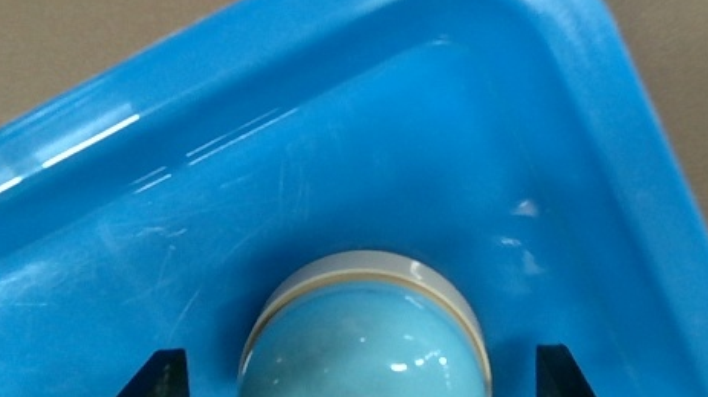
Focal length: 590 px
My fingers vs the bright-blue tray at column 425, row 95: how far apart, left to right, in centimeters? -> right 1.7 cm
